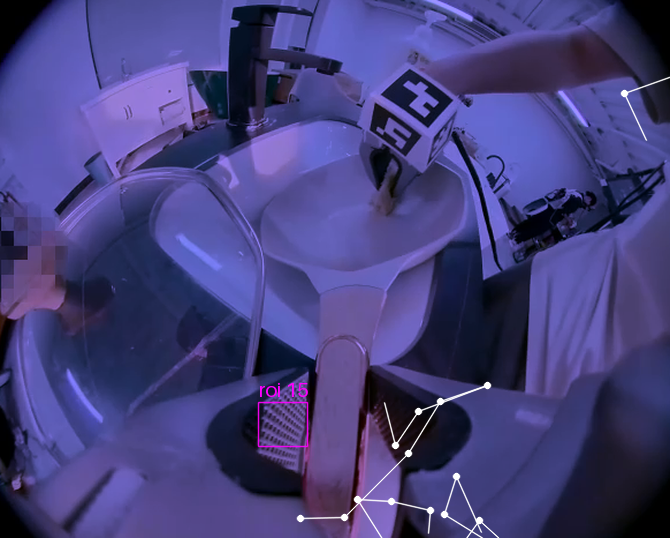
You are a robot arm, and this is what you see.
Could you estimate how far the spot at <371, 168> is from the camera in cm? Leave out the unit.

25.1

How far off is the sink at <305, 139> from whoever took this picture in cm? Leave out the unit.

29.7

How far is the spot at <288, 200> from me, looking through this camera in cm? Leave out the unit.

30.6

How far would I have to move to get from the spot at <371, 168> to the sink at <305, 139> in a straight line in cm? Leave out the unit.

15.6

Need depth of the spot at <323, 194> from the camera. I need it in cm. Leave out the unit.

32.9

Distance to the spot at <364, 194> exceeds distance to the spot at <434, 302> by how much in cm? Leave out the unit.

15.7

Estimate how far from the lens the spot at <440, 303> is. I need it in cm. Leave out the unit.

16.8

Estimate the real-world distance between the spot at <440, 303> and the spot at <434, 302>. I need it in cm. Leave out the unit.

0.8

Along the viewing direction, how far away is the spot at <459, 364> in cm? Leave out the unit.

13.5

